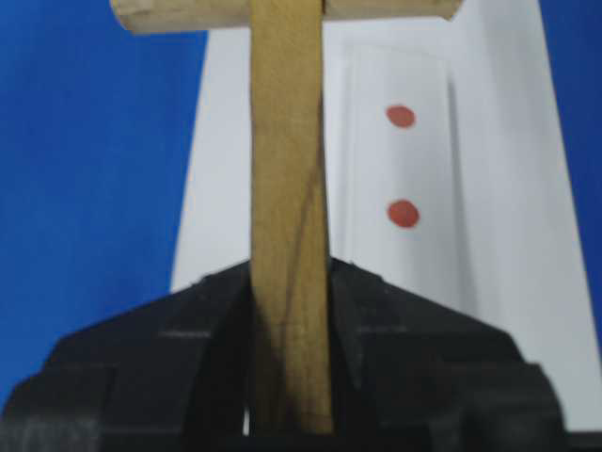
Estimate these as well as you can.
Point column 316, row 186 to the flat handle at column 287, row 169, how far in cm? Tell me briefly.

Roughly 0.7 cm.

Camera-to-flat handle at column 287, row 169 range in cm? Tell me briefly.

I'd say 13.3 cm.

Point column 233, row 91 is how far from the camera in cm? Tell me briefly.

I'd estimate 34.3 cm.

Compute the norm of the vector from point column 233, row 91 to point column 433, row 33. Give it in cm. Tell me briefly.

Straight line: 14.0 cm.

Of the two, point column 20, row 83 and point column 433, row 33, which is closest to the camera? Tell me briefly.

Looks like point column 20, row 83.

Range to point column 178, row 138 in cm? Tell me briefly.

Point column 178, row 138 sits about 33.0 cm away.

From where this photo was taken, how far away is point column 417, row 242 in cm? Tell me briefly.

Approximately 30.3 cm.

Need depth of point column 316, row 186 from the camera. Give it in cm. Tell me briefly.

It's 13.2 cm away.

